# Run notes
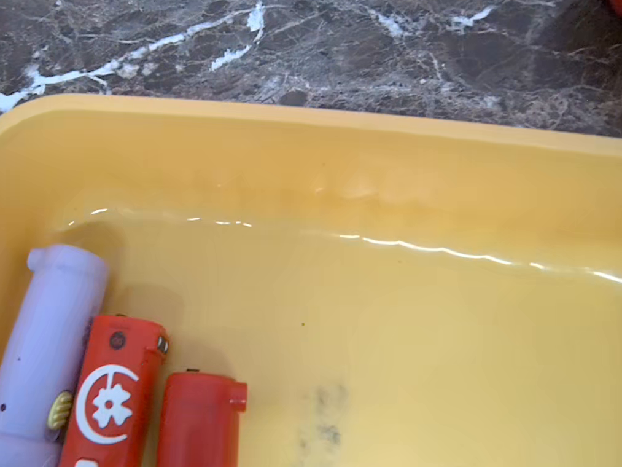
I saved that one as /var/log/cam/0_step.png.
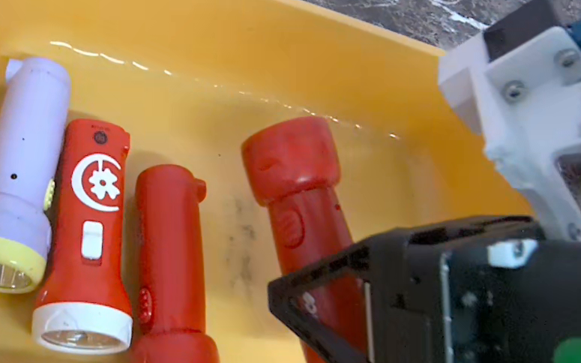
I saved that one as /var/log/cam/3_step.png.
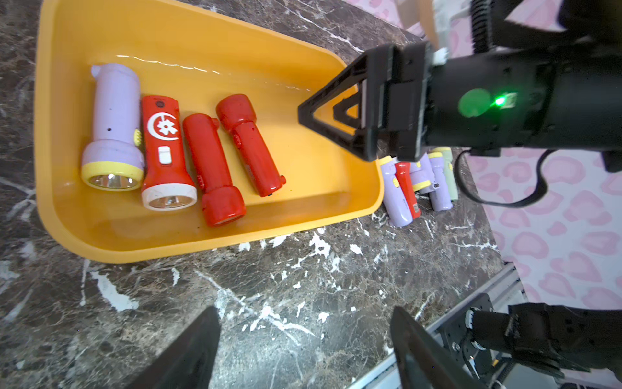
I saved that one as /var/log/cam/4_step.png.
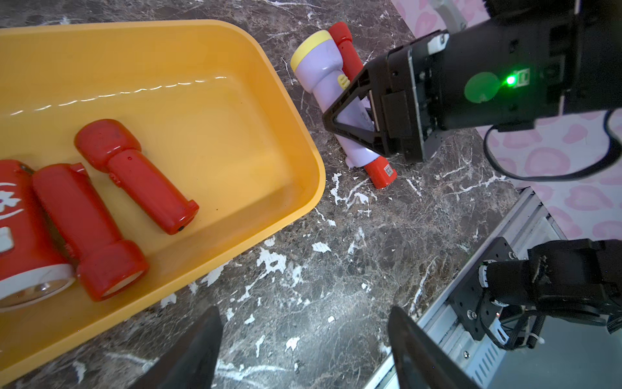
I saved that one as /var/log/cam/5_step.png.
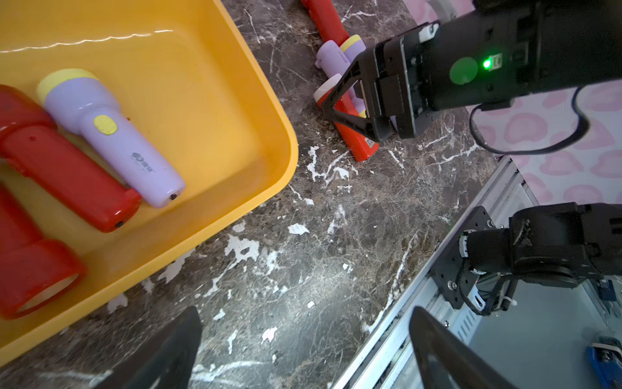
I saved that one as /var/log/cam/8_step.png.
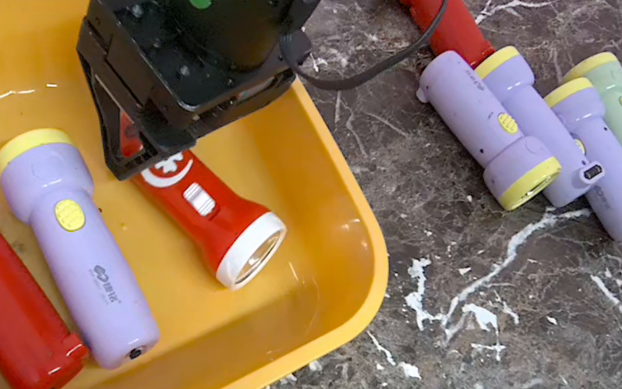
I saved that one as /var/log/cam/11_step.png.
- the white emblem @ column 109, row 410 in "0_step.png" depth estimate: 16.1 cm
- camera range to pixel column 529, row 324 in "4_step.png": 35.4 cm
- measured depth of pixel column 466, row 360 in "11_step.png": 33.6 cm
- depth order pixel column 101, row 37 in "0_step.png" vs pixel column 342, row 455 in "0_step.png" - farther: pixel column 101, row 37 in "0_step.png"
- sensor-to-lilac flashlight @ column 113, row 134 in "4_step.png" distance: 20.0 cm
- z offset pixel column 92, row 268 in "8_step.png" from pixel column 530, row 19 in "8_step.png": 6.6 cm
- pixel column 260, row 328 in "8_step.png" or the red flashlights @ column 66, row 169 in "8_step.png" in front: the red flashlights @ column 66, row 169 in "8_step.png"
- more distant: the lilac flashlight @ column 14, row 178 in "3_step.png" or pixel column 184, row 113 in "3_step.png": pixel column 184, row 113 in "3_step.png"
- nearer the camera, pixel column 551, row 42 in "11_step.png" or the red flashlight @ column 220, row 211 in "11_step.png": the red flashlight @ column 220, row 211 in "11_step.png"
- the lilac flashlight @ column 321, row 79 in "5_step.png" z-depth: 20.1 cm
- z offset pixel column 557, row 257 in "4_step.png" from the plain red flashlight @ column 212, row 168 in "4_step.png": 30.8 cm
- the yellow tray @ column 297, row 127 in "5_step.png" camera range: 26.3 cm
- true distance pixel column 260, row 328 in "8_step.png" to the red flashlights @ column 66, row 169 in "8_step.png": 21.1 cm
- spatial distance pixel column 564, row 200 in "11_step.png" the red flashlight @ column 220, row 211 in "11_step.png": 27.1 cm
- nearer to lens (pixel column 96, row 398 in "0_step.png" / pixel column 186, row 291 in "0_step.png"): pixel column 96, row 398 in "0_step.png"
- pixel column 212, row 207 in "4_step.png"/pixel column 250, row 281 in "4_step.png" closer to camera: pixel column 212, row 207 in "4_step.png"
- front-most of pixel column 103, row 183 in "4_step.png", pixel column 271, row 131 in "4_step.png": pixel column 103, row 183 in "4_step.png"
